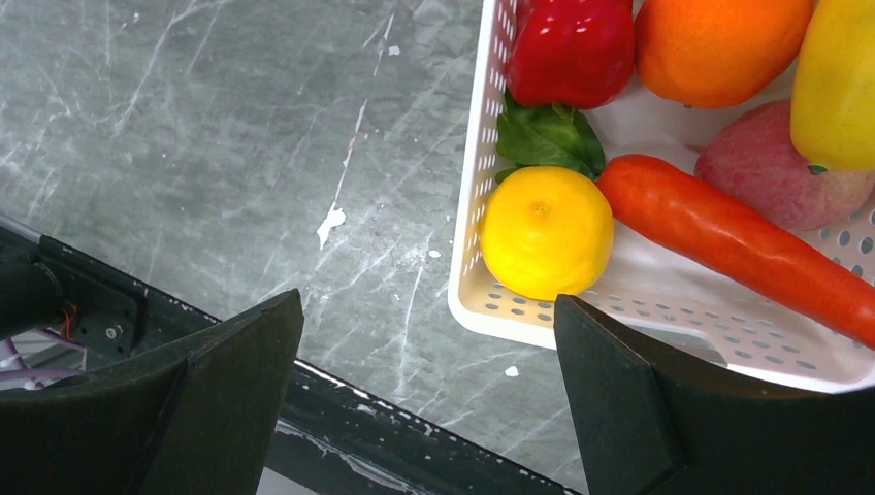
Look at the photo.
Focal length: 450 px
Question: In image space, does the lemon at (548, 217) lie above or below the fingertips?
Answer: In the frame, the lemon at (548, 217) is above the fingertips.

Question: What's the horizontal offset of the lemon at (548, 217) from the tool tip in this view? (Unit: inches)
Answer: From here, 2.3in right.

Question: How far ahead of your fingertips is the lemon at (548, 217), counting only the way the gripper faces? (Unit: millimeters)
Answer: 77mm along the approach axis.

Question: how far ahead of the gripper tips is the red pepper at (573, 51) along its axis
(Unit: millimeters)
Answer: 118mm along the approach axis.

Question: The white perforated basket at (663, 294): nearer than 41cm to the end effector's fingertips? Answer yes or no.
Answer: Yes.

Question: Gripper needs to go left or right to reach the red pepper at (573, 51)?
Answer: Right for the red pepper at (573, 51).

